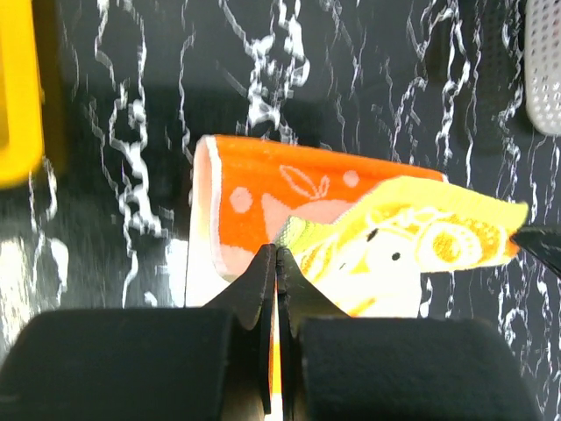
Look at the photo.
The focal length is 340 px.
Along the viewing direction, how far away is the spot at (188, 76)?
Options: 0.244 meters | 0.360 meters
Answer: 0.244 meters
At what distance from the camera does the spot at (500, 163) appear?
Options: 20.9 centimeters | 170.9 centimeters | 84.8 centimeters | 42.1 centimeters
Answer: 42.1 centimeters
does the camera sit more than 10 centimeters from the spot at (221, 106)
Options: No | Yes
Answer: Yes
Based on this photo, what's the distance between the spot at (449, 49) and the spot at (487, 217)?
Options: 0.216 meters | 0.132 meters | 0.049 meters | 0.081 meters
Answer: 0.216 meters
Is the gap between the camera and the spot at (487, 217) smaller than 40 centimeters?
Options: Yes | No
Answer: Yes
